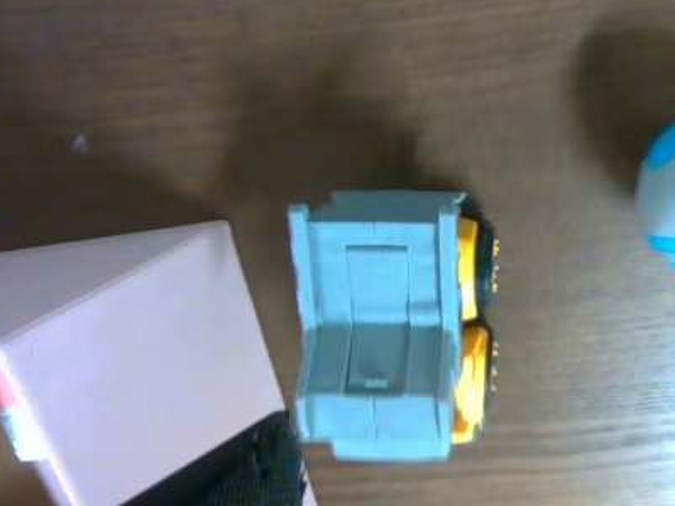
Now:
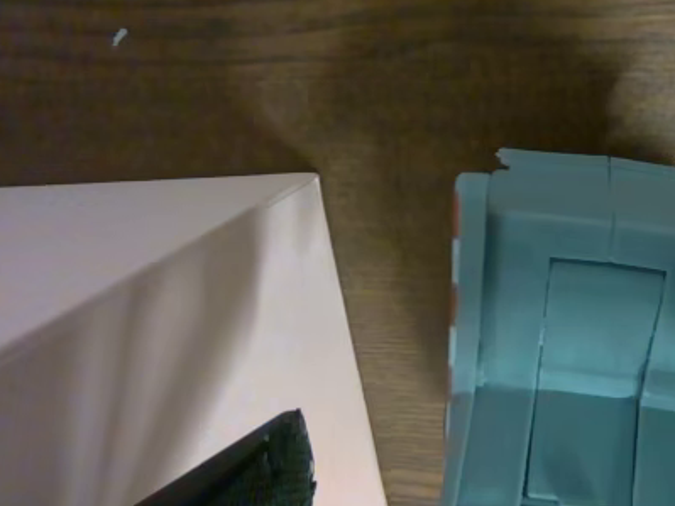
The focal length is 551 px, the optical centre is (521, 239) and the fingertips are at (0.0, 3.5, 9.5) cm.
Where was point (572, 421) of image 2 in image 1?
[373, 339]
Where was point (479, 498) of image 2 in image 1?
[321, 382]
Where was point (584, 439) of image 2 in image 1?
[380, 346]
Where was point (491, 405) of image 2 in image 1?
[327, 334]
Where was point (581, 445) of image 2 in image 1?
[378, 350]
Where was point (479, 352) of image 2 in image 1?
[315, 304]
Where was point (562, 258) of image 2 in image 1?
[352, 244]
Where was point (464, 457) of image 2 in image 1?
[311, 362]
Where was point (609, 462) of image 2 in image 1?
[395, 357]
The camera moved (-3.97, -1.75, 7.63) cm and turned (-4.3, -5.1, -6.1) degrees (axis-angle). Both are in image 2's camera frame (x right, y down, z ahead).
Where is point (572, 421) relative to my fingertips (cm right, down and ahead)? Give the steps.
Same point in image 1: (373, 339)
Lens distortion: small
With the camera's turn undone = (373, 339) rotated by (4.3, 5.1, 6.1) degrees = (418, 282)
Parallax in x = 418 - 572 = -154 px
Pixels from centre = 418 - 521 = -103 px
Depth = (focal length · move right - pixels from centre · move ahead) / parallax = (551 · (-3.97) - (-103) · 7.63) / (-154) = (-2187.47 - (-785.89)) / (-154) = -1401.58 / (-154) = 9.1 cm
Right of the camera = (x - centre x) · depth / focal length = (572 - 521) · 9.1 / 551 = 0.8 cm
Down from the camera = (y - centre y) · depth / focal length = (421 - 239) · 9.1 / 551 = 3.0 cm
From the fingertips = (right, down, depth) - fingertips = (0.8, 3.0, 9.1) - (0.0, 3.5, 9.5) = (0.8, -0.5, -0.4) cm
If I closed now, would that point be between the fingertips? yes
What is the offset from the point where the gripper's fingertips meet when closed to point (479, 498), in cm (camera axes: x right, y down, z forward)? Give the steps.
Same point in image 1: (321, 382)
Lens distortion: small
With the camera's turn undone = (321, 382) rotated by (4.3, 5.1, 6.1) degrees = (366, 317)
Parallax in y = 317 - 498 = -181 px
Pixels from centre = 317 - 239 = 78 px
Depth = (focal length · move down - pixels from centre · move ahead) / parallax = (551 · (-1.75) - 78 · 7.63) / (-181) = (-964.25 - 595.14) / (-181) = -1559.39 / (-181) = 8.6 cm
Right of the camera = (x - centre x) · depth / focal length = (479 - 521) · 8.6 / 551 = -0.7 cm
Down from the camera = (y - centre y) · depth / focal length = (498 - 239) · 8.6 / 551 = 4.0 cm
From the fingertips = (right, down, depth) - fingertips = (-0.7, 4.0, 8.6) - (0.0, 3.5, 9.5) = (-0.7, 0.5, -0.9) cm
If I closed now, would that point be between the fingertips? yes
